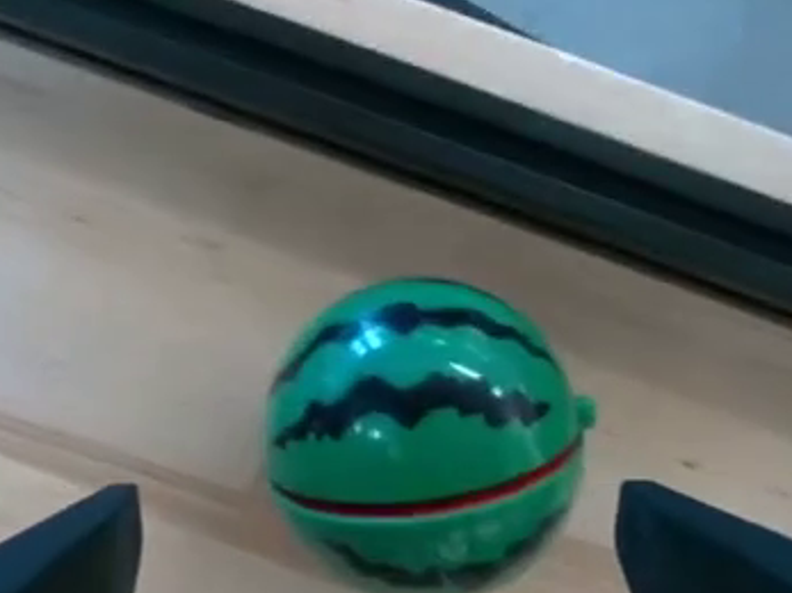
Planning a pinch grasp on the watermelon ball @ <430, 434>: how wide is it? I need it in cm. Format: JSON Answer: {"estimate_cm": 5.5}
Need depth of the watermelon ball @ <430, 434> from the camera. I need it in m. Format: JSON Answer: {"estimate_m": 0.118}
